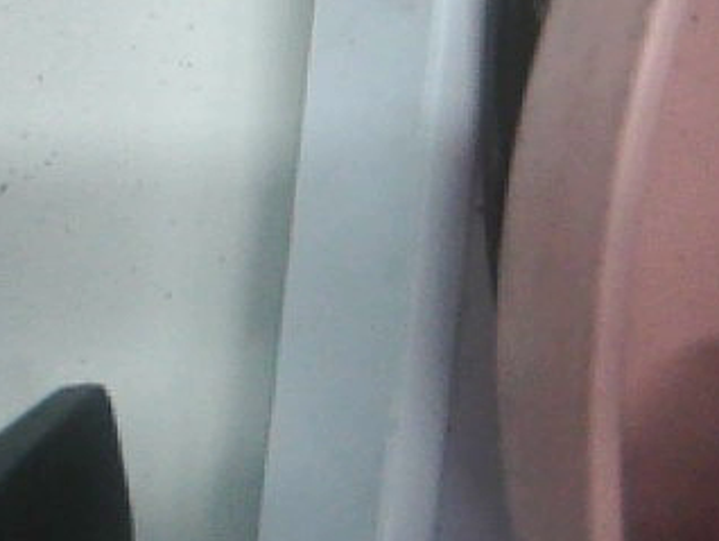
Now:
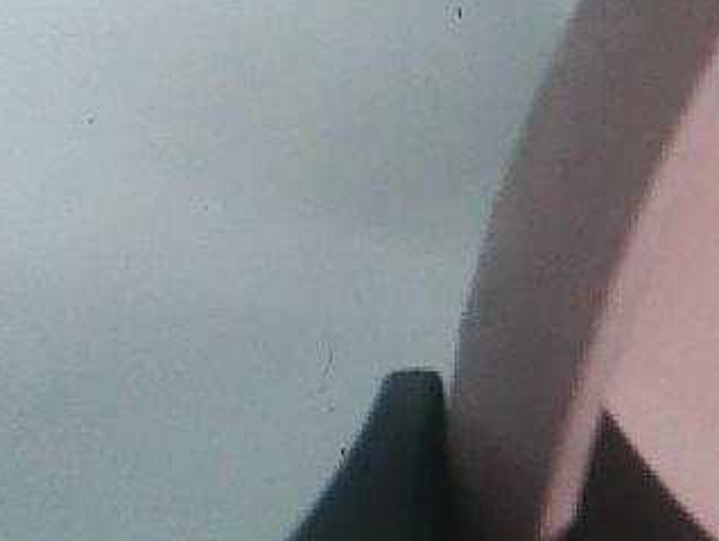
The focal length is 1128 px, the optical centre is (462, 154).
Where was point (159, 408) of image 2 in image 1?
out of view
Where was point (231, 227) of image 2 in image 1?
out of view
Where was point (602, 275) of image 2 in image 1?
moved
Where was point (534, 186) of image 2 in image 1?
moved
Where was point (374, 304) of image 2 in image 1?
out of view
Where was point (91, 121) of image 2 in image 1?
out of view
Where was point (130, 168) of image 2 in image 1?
out of view
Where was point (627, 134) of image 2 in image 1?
moved
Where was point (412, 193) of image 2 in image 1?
out of view
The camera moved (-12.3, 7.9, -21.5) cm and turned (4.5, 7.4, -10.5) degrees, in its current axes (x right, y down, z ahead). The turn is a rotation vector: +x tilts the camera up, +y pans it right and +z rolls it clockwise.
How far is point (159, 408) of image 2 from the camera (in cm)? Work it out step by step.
Match in image 1: out of view, so can't triangulate
Depth by eye: about 25.8 cm
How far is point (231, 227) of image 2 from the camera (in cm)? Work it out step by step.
Match in image 1: out of view, so can't triangulate
Depth by eye: about 26.2 cm
